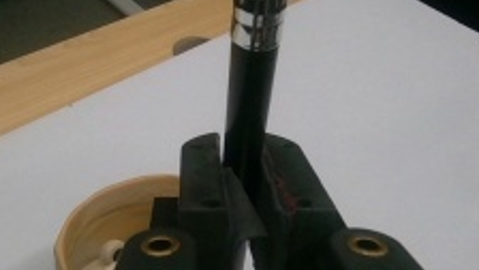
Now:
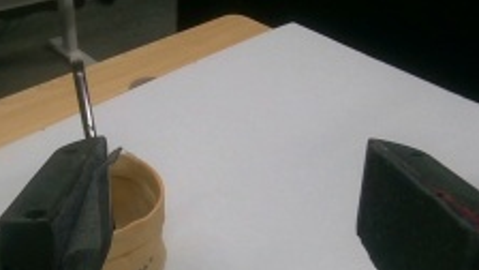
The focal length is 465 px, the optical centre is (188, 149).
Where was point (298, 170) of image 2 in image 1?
[383, 178]
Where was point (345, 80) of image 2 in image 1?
[435, 56]
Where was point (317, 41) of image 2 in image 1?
[399, 2]
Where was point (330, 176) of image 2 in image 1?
[422, 189]
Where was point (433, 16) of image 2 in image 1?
out of view
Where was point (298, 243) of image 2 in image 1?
out of view
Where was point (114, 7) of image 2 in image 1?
out of view
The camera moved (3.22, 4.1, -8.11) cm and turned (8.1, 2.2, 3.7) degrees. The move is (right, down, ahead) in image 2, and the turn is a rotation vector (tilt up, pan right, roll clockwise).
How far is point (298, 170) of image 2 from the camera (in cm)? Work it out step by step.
Same point in image 1: (383, 178)
Lens distortion: small
Without the rotation = (383, 178) rotated by (-8.1, -2.2, -3.7) degrees = (369, 232)
Disparity in x = 369 − 298 = 71 px
Pixels from centre = 369 − 188 = 181 px
Depth = (focal length × move right − pixels from centre × move ahead) ÷ disparity = (465 × 3.22 − 181 × (-8.11)) ÷ 71 = (1497.3 − (-1467.91)) ÷ 71 = 2965.21 ÷ 71 = 41.8 cm
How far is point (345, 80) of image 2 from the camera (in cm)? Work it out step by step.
Same point in image 1: (435, 56)
Lens distortion: small
Without the rotation = (435, 56) rotated by (-8.1, -2.2, -3.7) degrees = (404, 110)
Disparity in x = 404 − 345 = 59 px
Pixels from centre = 404 − 188 = 216 px
Depth = (focal length × move right − pixels from centre × move ahead) ÷ disparity = (465 × 3.22 − 216 × (-8.11)) ÷ 59 = (1497.3 − (-1751.76)) ÷ 59 = 3249.06 ÷ 59 = 55.1 cm
